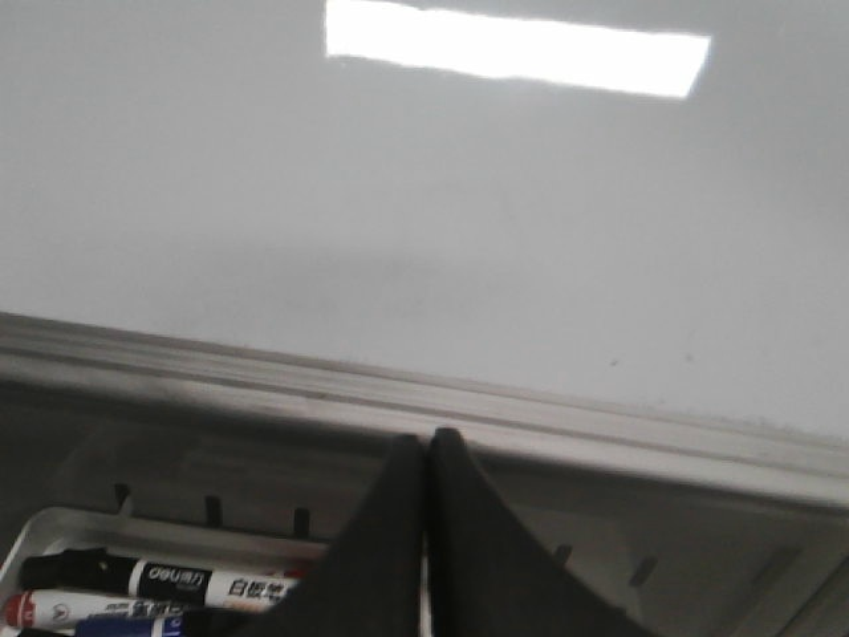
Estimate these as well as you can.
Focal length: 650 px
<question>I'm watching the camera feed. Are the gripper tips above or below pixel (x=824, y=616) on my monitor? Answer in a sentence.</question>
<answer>The gripper tips appear above pixel (x=824, y=616) in the picture.</answer>
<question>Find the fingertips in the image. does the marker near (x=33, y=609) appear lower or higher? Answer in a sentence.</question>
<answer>In the image, the marker near (x=33, y=609) appears lower than the fingertips.</answer>
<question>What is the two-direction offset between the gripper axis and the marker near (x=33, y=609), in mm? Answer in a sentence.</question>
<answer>The in-plane displacement from the gripper axis to the marker near (x=33, y=609) amounts to 162 mm left and 141 mm down.</answer>
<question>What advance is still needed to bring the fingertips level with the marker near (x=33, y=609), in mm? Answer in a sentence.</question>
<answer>Only counting the approach direction, the marker near (x=33, y=609) is forward of the fingertip plane by 111 mm.</answer>
